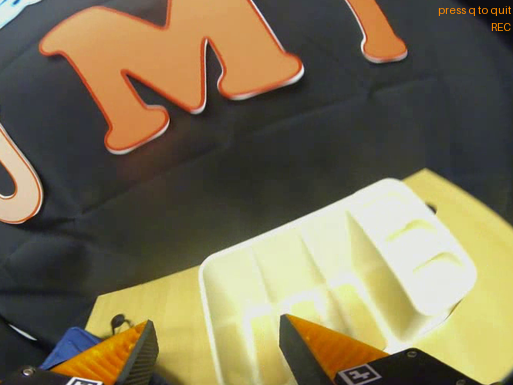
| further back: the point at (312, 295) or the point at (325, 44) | The point at (312, 295). |
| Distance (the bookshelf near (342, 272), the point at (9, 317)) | 102.4 cm. |
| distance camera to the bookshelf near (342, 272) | 44.5 cm. |
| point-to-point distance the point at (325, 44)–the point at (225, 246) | 55.5 cm. |
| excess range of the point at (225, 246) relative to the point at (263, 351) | 24.1 cm. |
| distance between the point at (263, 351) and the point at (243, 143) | 42.8 cm. |
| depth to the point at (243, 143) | 44.2 cm. |
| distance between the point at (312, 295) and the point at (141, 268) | 44.0 cm. |
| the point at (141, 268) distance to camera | 57.9 cm. |
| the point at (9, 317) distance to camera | 41.0 cm. |
